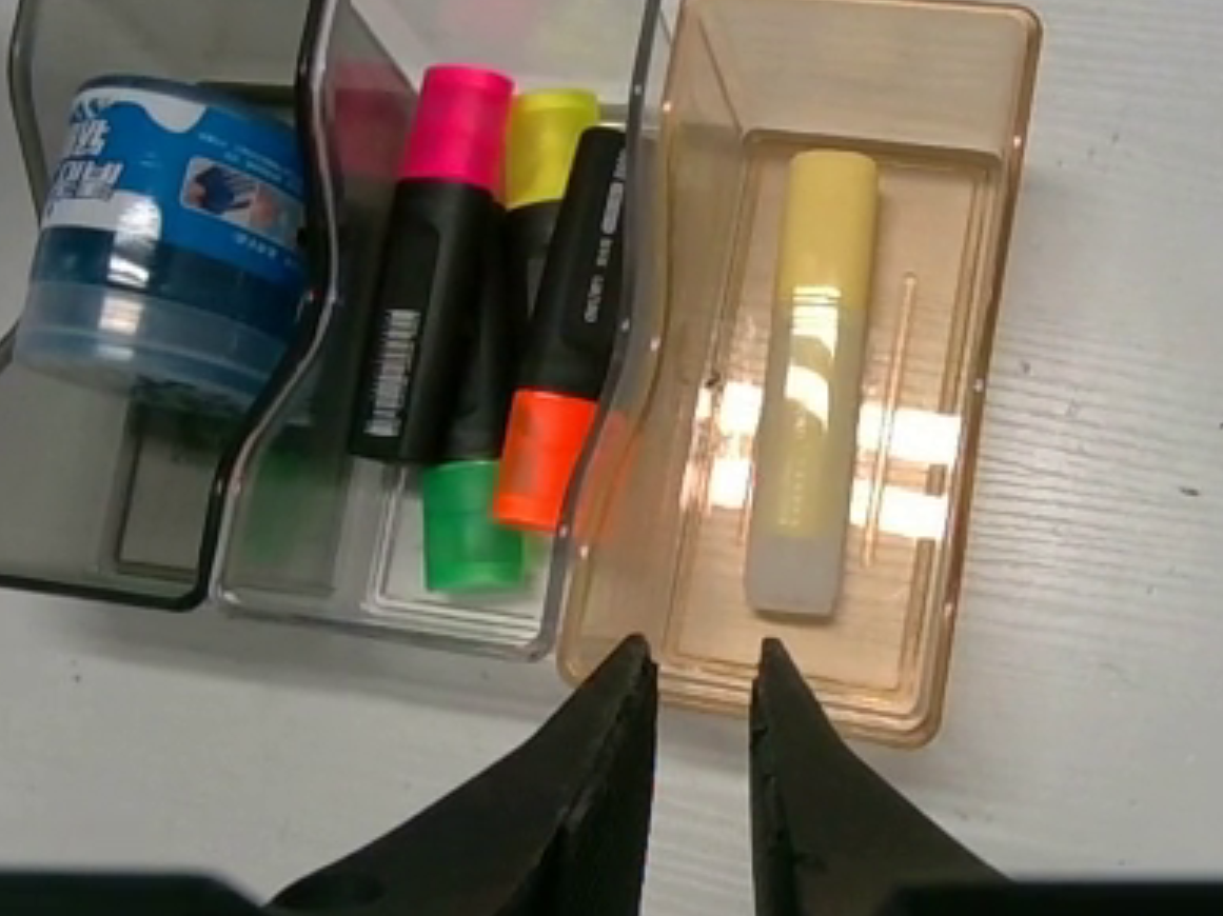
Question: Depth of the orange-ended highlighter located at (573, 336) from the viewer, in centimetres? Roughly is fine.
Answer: 30 cm

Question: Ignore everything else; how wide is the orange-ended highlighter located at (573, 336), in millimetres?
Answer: 20 mm

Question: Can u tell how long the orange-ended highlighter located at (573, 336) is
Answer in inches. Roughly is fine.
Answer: 4 in

